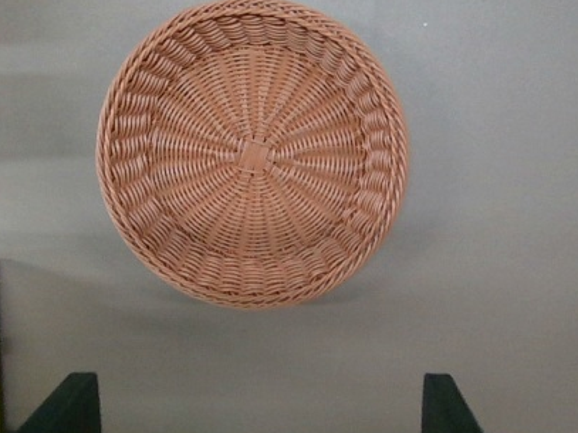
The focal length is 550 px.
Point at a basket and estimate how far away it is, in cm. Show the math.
Position in the image: (253, 131)
Opposite edges: (97, 152), (406, 152)
Size in the image = 406 - 97 = 309 px
Real size ≈ 28.9 cm
Distance from the camera = focal length * real size / size in the image = 550 * 28.9 / 309 = 51.4 cm
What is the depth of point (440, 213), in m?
0.58
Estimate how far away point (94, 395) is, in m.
0.15
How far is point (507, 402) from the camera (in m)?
0.62
